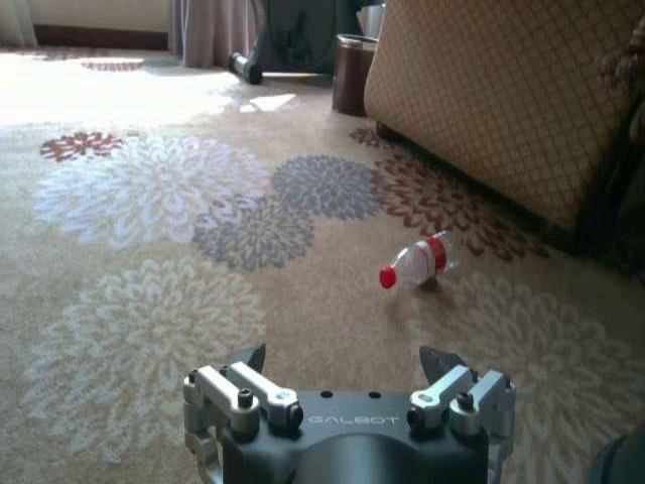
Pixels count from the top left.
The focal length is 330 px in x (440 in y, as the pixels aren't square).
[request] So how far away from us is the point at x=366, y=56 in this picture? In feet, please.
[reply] 4.8 ft
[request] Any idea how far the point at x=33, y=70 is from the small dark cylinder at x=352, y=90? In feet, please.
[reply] 5.0 ft
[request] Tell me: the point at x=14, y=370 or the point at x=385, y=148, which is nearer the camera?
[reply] The point at x=14, y=370
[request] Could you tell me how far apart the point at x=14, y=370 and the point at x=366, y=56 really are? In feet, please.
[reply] 4.6 ft
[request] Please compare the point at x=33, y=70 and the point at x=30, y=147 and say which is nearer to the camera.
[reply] The point at x=30, y=147
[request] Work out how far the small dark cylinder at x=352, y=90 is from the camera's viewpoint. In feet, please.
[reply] 5.0 ft
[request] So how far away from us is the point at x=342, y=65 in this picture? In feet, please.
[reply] 5.0 ft
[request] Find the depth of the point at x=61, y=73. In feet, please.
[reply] 5.2 ft
